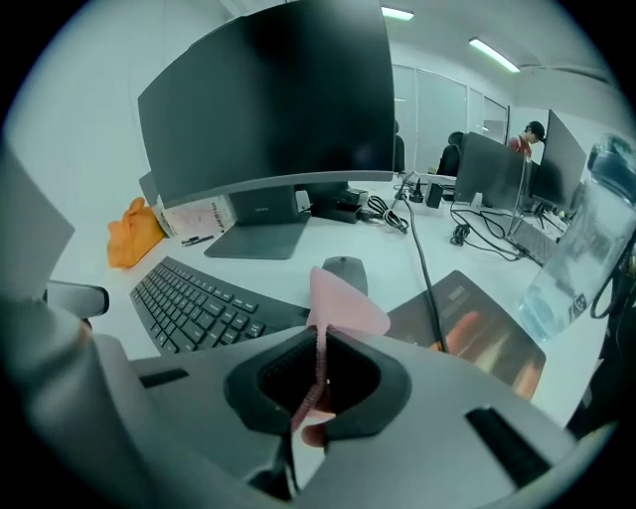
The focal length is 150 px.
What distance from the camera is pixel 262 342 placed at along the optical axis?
77 mm

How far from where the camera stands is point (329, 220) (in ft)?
1.214

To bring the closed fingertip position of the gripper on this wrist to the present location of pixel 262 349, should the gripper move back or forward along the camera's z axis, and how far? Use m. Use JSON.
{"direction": "back", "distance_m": 0.039}

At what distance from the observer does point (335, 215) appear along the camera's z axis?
35.8cm

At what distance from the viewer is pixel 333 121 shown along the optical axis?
0.560 ft

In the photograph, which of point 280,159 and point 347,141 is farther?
point 280,159

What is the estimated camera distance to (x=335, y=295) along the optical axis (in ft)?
0.374

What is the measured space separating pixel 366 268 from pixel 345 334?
144 mm

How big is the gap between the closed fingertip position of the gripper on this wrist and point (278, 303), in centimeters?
7.3

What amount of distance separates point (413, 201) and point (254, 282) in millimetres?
422

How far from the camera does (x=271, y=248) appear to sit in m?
0.279

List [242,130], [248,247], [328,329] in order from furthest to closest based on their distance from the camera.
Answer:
[248,247]
[242,130]
[328,329]

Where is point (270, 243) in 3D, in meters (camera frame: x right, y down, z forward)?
(-0.102, -0.020, 0.292)

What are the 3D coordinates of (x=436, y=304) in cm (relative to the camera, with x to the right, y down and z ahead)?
(13.7, 6.2, 15.0)

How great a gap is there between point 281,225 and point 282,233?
0.126 feet

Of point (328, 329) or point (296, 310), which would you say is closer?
point (328, 329)

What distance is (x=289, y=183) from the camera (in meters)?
0.230

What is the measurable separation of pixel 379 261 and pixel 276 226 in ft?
0.788

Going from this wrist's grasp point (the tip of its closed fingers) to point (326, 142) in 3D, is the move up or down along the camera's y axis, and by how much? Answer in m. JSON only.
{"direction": "up", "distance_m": 0.213}

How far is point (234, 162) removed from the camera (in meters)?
0.216

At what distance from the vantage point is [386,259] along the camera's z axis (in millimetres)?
237

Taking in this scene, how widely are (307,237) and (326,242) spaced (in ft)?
0.151

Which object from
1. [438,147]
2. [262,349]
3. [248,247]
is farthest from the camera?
[438,147]

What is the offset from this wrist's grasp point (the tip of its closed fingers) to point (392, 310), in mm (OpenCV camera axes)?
(90, 15, 56)

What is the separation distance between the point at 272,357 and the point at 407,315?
0.156 metres

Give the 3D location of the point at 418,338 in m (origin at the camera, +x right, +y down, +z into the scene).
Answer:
(0.102, 0.090, 0.131)

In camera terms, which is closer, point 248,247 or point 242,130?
point 242,130
